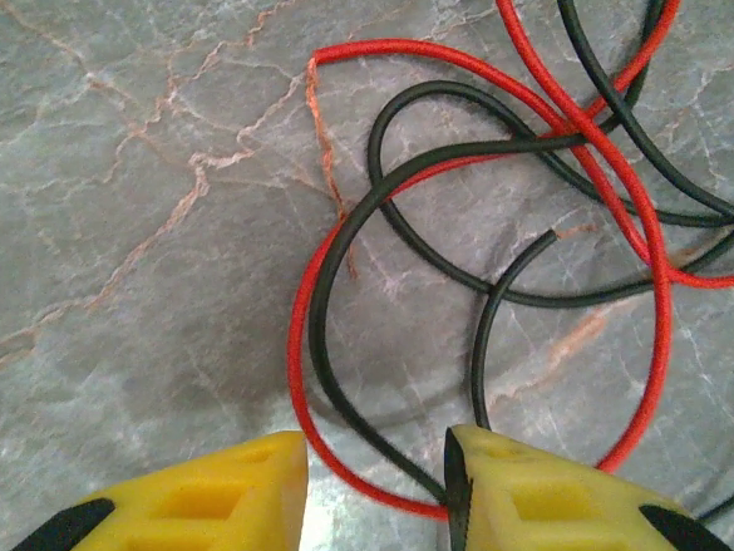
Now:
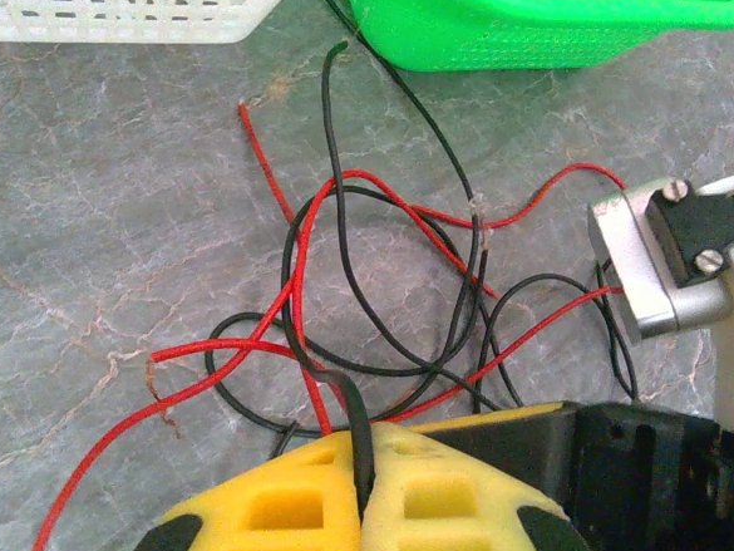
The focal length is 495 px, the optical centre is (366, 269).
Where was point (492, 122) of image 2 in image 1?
out of view
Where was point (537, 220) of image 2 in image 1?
out of view
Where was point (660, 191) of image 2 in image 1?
moved
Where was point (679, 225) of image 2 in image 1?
moved
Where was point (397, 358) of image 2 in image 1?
[669, 199]
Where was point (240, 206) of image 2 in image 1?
out of view
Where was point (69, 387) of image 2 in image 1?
[134, 208]
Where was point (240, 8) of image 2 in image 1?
out of view
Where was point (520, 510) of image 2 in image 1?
on the gripper
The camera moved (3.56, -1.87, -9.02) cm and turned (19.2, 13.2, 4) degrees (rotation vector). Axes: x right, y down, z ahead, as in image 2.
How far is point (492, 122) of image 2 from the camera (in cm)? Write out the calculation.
In image 1: out of view, so can't triangulate
Estimated depth: about 30.4 cm
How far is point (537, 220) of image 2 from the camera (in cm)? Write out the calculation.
In image 1: out of view, so can't triangulate
Estimated depth: about 29.8 cm
